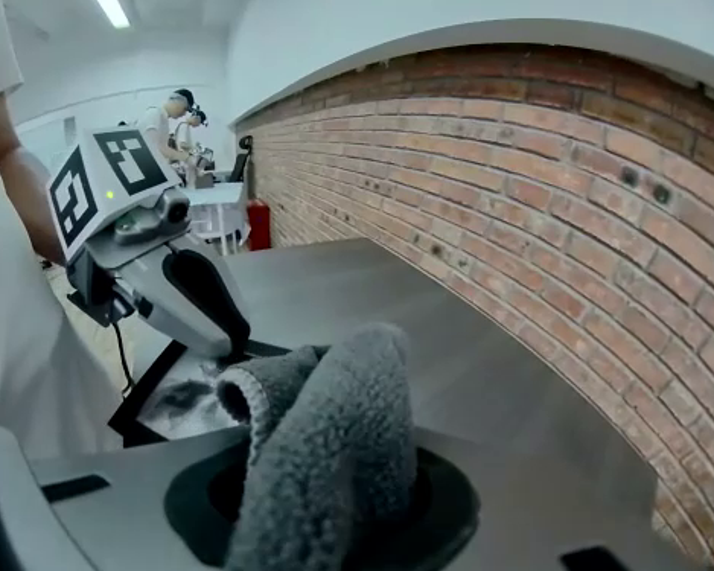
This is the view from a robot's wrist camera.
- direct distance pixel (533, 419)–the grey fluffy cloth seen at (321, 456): 0.492 metres
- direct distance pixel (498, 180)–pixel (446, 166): 0.164 metres
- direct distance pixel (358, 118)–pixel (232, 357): 1.053 metres
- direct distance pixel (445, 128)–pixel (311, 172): 0.905 metres
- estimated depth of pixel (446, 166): 0.630 metres
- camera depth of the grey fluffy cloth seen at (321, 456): 0.054 metres
